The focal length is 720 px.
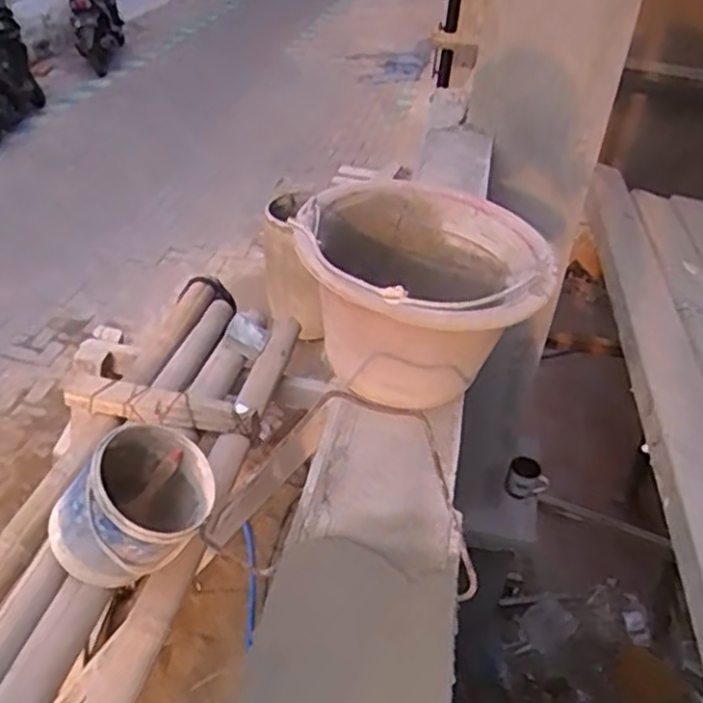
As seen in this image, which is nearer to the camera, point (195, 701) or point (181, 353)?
point (181, 353)

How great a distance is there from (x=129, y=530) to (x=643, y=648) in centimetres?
188.1

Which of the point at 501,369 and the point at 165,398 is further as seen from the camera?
the point at 501,369

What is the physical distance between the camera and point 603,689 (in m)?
2.041

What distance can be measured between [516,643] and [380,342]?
1873mm

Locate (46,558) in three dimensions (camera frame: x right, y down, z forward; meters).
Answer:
(-0.445, 0.302, 1.050)

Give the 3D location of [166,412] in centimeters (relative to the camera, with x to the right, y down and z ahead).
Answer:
(-32.6, 10.8, 126.2)

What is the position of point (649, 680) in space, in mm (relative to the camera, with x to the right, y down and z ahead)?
(870, 960, 2067)

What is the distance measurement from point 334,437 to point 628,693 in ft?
5.969

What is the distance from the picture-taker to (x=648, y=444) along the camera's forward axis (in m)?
1.176

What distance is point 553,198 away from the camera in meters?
1.402

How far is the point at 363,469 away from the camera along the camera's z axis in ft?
2.133

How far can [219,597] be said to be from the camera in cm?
237.4

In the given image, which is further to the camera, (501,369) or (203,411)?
(501,369)

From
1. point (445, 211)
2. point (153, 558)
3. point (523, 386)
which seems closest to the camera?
point (445, 211)

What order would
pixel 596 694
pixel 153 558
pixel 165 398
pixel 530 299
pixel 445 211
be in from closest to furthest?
pixel 530 299 < pixel 445 211 < pixel 153 558 < pixel 165 398 < pixel 596 694

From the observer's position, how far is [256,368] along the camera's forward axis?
4.802 feet

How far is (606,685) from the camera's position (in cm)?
205.2

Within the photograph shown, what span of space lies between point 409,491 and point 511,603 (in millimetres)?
1939

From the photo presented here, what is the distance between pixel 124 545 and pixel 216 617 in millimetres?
1532

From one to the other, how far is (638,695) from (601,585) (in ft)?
1.244

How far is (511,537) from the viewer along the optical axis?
184.3 cm

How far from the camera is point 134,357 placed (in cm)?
149.9
